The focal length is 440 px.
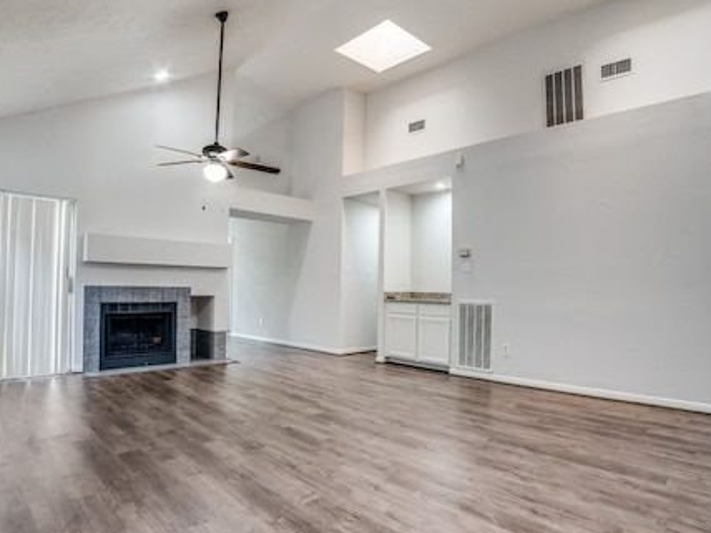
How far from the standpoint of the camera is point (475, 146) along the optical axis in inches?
218

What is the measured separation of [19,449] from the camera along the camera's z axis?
2.94 metres

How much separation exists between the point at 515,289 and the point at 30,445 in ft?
15.0

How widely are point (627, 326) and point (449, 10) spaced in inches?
168

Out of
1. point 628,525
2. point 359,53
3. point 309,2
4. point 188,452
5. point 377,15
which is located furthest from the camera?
point 359,53

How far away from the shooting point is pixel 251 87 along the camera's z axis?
7.80 metres

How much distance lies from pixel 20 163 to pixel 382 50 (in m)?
4.93

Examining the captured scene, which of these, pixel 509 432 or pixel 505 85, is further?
pixel 505 85

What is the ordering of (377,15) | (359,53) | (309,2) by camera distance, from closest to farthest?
(309,2) < (377,15) < (359,53)

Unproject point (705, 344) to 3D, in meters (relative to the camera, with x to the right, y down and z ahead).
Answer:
(3.09, 0.69, 3.58)

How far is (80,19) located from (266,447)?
131 inches

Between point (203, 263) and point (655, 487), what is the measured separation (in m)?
5.74

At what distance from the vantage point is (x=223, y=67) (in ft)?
21.4

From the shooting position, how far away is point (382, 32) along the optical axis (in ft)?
21.9

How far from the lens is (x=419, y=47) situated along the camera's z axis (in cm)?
660

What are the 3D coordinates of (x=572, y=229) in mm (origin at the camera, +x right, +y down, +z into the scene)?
(2314, -369, 4523)

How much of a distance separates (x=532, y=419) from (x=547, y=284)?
1.72m

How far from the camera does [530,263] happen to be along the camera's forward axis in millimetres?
4825

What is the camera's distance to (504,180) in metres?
5.18

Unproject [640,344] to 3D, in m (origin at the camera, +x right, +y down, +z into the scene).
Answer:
(2.74, 0.76, 3.94)

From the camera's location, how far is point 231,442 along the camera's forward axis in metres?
3.02

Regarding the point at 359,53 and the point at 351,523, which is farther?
the point at 359,53
